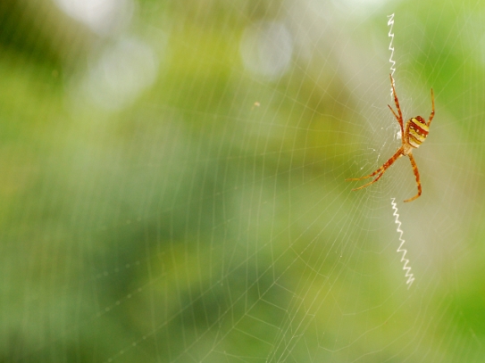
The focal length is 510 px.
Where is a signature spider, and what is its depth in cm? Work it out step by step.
Location: (408, 142)
Edges: (366, 186), (430, 88)
Apparent size = sqrt((430 - 366)^2 + (186 - 88)^2) = 117 px
Real size: about 2.7 cm
Distance from the camera = focal length * real size / apparent size = 510 * 2.7 / 117 = 11.8 cm
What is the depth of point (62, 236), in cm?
9.9
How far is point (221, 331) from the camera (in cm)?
11.4
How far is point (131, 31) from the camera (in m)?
0.106
